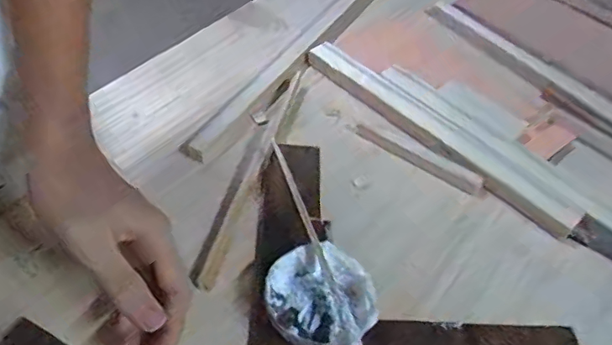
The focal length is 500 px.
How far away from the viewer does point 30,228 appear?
1.380ft

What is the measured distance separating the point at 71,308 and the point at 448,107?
1.370 feet

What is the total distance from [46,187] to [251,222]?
0.188 m

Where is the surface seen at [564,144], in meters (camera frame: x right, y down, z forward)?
(0.307, -0.033, 0.600)

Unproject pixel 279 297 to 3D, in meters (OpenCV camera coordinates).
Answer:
(-0.021, 0.101, 0.404)

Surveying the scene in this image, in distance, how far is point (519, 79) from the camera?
645 millimetres

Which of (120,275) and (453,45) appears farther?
(453,45)

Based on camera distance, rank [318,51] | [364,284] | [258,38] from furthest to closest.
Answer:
[258,38]
[318,51]
[364,284]

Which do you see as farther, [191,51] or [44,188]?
[191,51]

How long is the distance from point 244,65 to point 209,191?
184 mm

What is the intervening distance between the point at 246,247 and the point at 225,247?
1.8 cm

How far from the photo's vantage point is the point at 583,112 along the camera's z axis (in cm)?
58.1

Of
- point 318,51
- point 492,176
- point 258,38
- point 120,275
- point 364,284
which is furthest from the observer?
point 258,38

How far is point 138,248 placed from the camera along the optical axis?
12.09 inches

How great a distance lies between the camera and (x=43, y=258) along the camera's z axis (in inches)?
16.38

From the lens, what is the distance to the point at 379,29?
0.999 m

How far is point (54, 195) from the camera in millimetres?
298

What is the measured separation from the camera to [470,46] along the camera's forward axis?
70.0 centimetres

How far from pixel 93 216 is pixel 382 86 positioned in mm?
367

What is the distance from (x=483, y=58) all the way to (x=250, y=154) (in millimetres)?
381

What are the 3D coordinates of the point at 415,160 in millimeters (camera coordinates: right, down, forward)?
(113, -12, 522)

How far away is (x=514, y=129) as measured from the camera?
0.525 meters

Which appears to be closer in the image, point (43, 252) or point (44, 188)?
point (44, 188)
